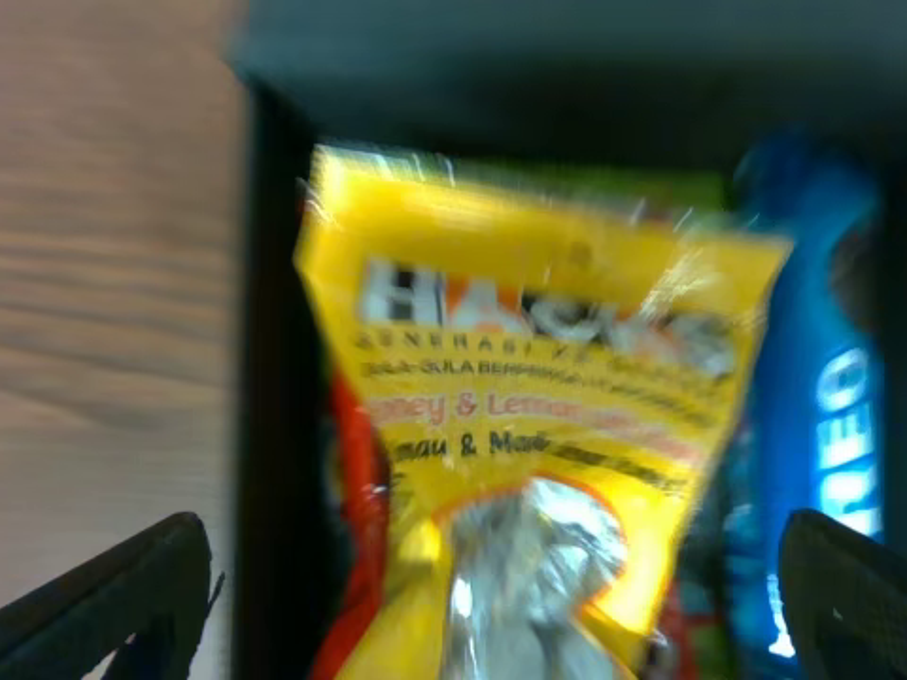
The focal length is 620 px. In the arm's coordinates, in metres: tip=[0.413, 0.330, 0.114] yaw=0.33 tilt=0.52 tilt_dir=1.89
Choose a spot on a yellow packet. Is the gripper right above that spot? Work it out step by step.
Yellow packet: at (494, 356)
Going straight down, the gripper lands at: (484, 504)
Error right in the image ≈ 0.003 m
Error up in the image ≈ 0.035 m
Image right, in the arm's axes = (cos(yaw), sin(yaw)) = (cos(0.33), sin(0.33)) = (0.946, 0.324)
Image up, in the arm's axes = (-sin(yaw), cos(yaw)) = (-0.324, 0.946)
Move = error right × image right + error up × image up = 0.003 × (0.946, 0.324) + 0.035 × (-0.324, 0.946) = (-0.009, 0.034) m
Target = tip + move = (0.413, 0.330) + (-0.009, 0.034) = (0.404, 0.364) m
Length of the move = √((-0.009)² + 0.034²) = 0.035 m
Lined up (within 0.02 m)? 0.035 ≥ 0.02, so no
